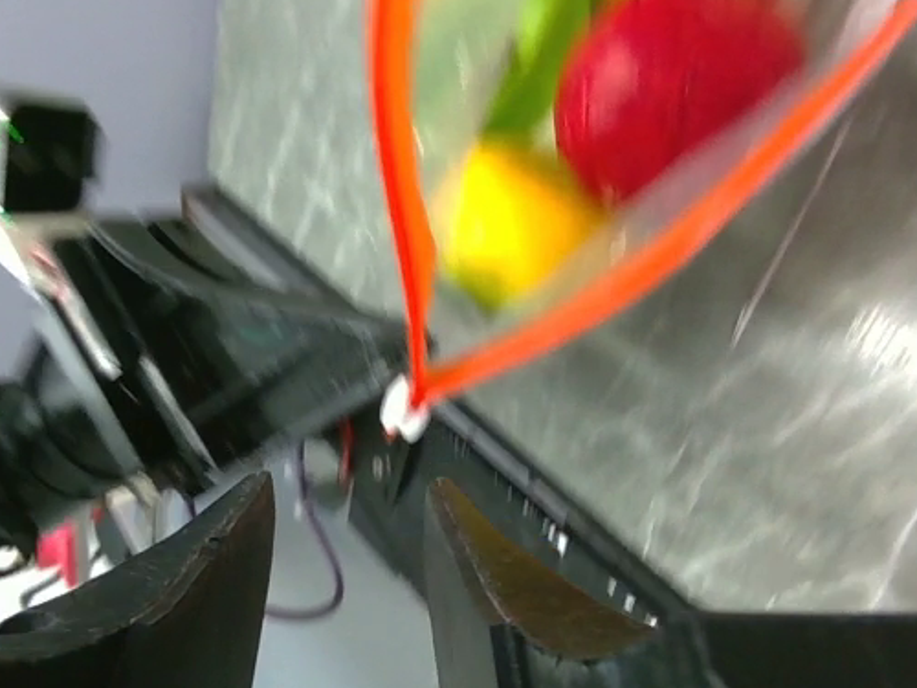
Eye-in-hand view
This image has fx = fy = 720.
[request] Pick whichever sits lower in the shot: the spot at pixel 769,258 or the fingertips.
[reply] In the shot, the fingertips appear lower than the spot at pixel 769,258.
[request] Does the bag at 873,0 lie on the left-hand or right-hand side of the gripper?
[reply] Right for the bag at 873,0.
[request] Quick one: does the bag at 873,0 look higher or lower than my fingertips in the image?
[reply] The bag at 873,0 is higher in the image.
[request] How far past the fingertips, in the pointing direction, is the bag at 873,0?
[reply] Roughly 157 mm ahead of the tips.
